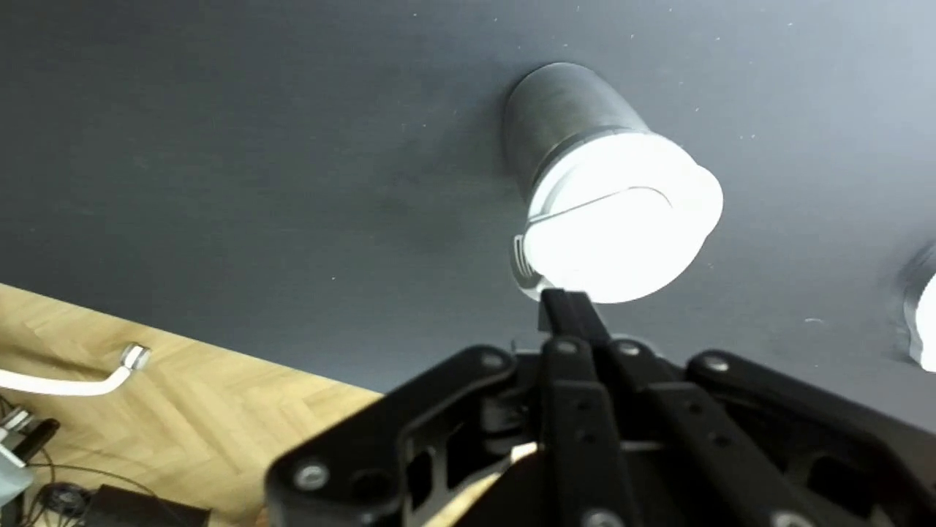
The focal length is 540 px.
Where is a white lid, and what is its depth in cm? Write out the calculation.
Position in the image: (625, 203)
Edges: (532, 196), (705, 236)
Size in the image = √((705 - 532)² + (236 - 196)²) = 178 px
Actual size ≈ 8.8 cm
Distance from the camera = focal length · actual size / size in the image = 540 · 8.8 / 178 = 26.7 cm
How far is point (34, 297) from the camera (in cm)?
142.5
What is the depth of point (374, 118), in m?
0.470
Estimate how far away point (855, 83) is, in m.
0.449
